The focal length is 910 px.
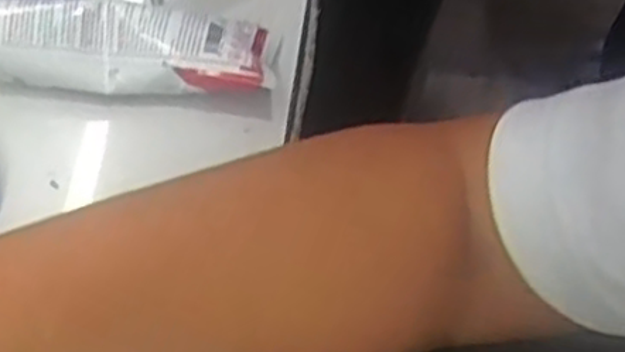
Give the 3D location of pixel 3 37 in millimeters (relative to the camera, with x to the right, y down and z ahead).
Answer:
(-144, -65, 414)

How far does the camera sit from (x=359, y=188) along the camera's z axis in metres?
0.346

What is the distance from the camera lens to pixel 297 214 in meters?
0.330

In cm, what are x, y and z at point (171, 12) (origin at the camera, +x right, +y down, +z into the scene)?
(-6.8, -7.9, 43.9)

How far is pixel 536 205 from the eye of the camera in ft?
1.093

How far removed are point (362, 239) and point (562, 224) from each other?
0.221 ft

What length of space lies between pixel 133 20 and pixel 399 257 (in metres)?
0.179

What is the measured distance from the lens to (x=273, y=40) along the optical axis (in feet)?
1.522

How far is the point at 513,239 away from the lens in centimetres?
34.4

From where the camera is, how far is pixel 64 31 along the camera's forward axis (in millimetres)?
419

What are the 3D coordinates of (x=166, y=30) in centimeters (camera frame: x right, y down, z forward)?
(-6.9, -6.9, 42.8)

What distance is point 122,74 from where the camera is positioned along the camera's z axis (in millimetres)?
424

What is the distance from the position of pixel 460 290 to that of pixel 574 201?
0.056 m

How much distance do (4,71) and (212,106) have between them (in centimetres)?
10.1

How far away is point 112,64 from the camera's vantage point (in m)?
0.423

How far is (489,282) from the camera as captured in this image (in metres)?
0.359
